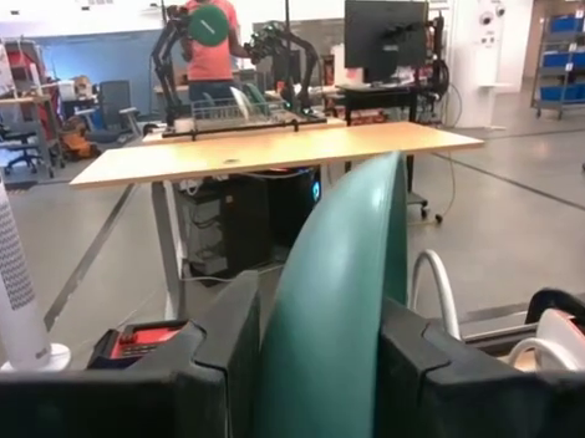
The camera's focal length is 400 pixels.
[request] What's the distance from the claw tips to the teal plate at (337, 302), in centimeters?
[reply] about 3.0 centimeters
